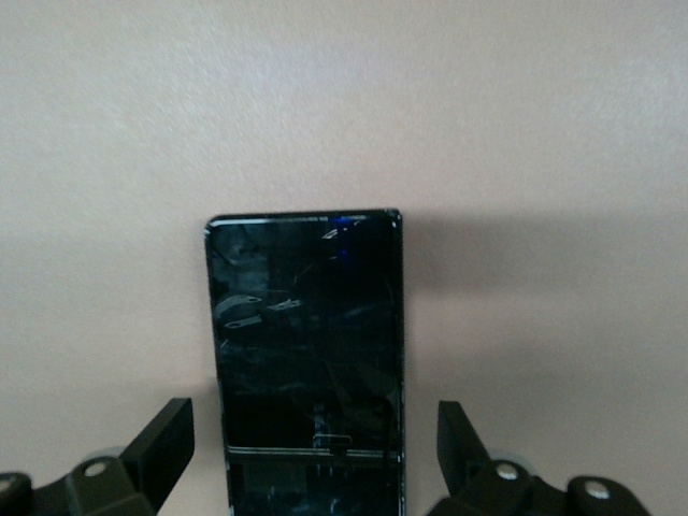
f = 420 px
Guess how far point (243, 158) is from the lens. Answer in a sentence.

Relative to the camera, point (243, 158) sits at a depth of 15.4 centimeters.

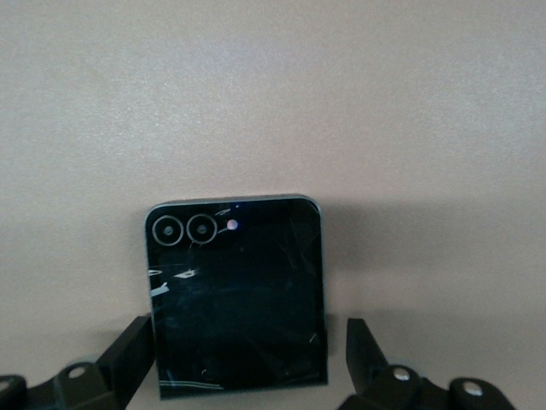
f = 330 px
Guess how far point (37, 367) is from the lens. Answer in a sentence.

Relative to the camera, point (37, 367) sits at a depth of 14.7 centimeters.

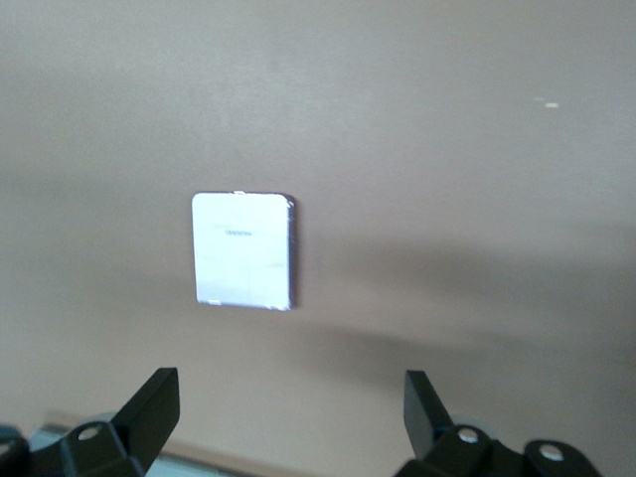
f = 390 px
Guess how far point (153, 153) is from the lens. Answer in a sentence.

Relative to the camera, point (153, 153) sits at a depth of 29.3 centimeters.

